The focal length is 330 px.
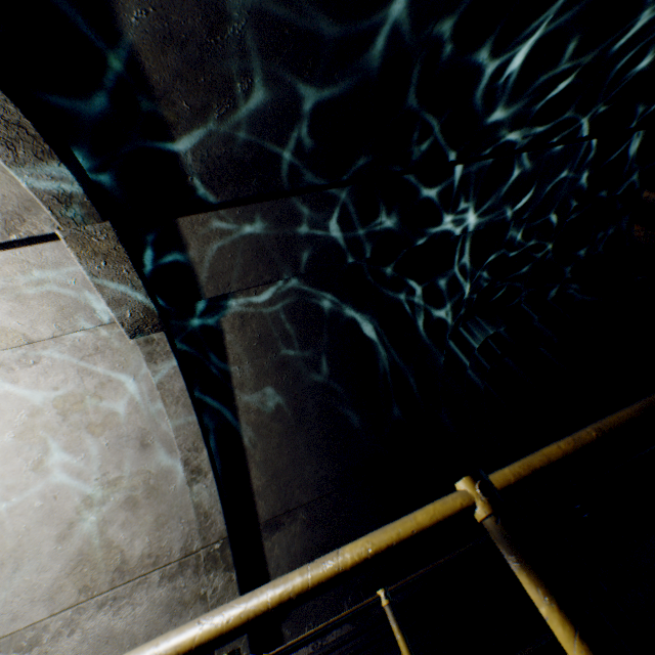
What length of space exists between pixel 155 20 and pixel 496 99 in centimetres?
267

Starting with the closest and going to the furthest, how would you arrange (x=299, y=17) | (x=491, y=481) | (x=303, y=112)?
1. (x=491, y=481)
2. (x=299, y=17)
3. (x=303, y=112)

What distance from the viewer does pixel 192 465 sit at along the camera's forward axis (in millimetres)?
3238

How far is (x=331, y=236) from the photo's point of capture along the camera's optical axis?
10.4ft

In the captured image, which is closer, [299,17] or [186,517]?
[299,17]

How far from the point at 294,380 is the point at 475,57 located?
128 inches

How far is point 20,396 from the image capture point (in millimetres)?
2980

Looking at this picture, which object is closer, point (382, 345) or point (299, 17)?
point (299, 17)

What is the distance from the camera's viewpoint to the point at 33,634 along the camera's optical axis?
9.16ft

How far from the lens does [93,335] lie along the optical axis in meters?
2.99

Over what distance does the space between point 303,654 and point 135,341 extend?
303 cm

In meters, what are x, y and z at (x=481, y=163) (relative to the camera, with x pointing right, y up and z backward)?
(1.53, 1.63, -3.26)

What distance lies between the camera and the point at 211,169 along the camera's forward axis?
242 centimetres

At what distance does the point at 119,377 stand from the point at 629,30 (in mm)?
5289

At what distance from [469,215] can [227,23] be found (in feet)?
9.67

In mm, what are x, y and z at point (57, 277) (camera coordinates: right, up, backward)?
(-2034, 374, -2471)

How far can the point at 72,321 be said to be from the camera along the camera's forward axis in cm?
274

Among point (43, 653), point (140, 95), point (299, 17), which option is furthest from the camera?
point (43, 653)

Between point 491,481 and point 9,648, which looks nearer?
point 491,481

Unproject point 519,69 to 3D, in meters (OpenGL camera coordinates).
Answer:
(1.52, 2.04, -2.59)

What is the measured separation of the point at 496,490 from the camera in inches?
25.2

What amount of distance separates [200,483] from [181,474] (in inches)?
12.6

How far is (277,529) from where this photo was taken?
3.31m
